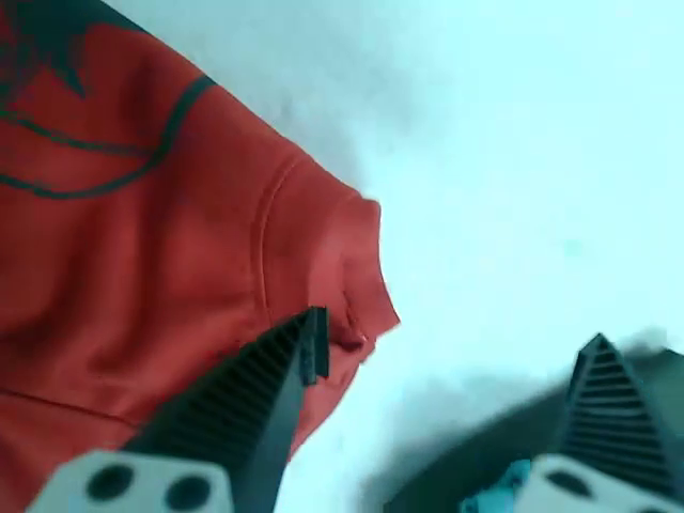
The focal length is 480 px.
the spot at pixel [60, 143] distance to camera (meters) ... 0.158
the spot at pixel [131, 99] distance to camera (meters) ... 0.152
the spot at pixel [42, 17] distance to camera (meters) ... 0.149
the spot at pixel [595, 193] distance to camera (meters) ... 0.177
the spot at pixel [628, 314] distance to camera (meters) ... 0.191
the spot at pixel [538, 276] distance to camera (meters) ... 0.185
